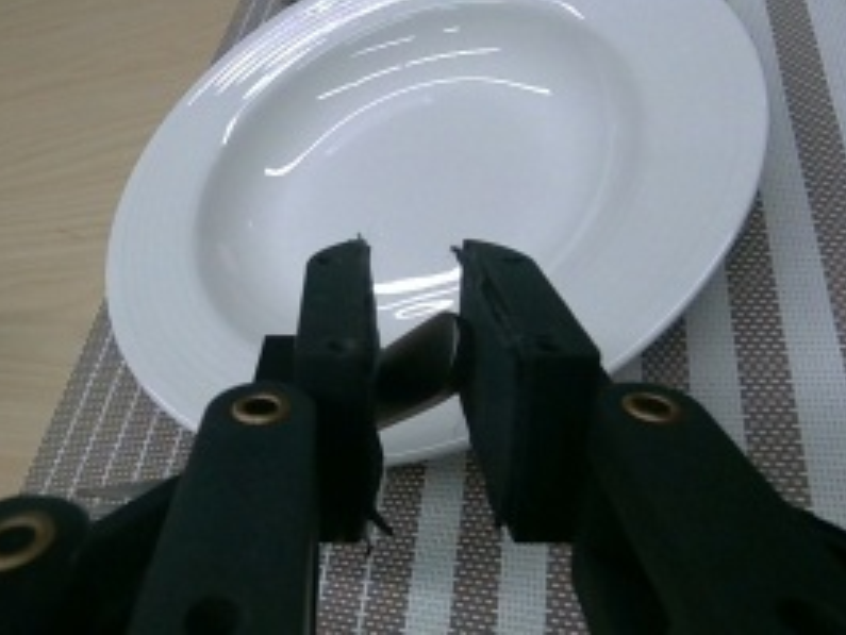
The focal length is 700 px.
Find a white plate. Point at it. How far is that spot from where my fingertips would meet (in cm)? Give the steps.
Where the fingertips would meet: pixel (408, 291), depth: about 11.2 cm
White plate: pixel (502, 94), depth: about 25.6 cm
Ahead = object depth - fingertip depth = 25.6 - 11.2 = 14.4 cm
Right of the fingertips: about 4.6 cm
Down from the fingertips: about -6.5 cm
Straight-line distance = sqrt(ahead^2 + right^2 + down^2) = sqrt(14.4^2 + 4.6^2 + (-6.5)^2) = 16.5 cm
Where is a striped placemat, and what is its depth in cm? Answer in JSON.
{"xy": [844, 346], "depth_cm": 17.0}
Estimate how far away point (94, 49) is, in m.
0.442
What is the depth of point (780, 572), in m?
0.050
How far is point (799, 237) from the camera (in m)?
0.190
